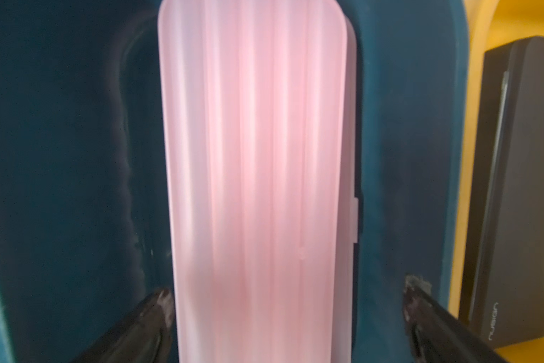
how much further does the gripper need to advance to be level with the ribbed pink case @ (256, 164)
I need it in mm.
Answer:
Roughly 28 millimetres
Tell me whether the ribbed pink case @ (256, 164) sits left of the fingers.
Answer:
Yep
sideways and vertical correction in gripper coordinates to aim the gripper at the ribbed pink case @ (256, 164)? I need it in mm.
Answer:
Left by 14 millimetres, then up by 43 millimetres
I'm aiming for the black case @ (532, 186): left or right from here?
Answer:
Right
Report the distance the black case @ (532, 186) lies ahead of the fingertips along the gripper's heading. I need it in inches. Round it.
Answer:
Roughly 3 inches
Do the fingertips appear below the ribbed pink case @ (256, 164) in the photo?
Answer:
Yep
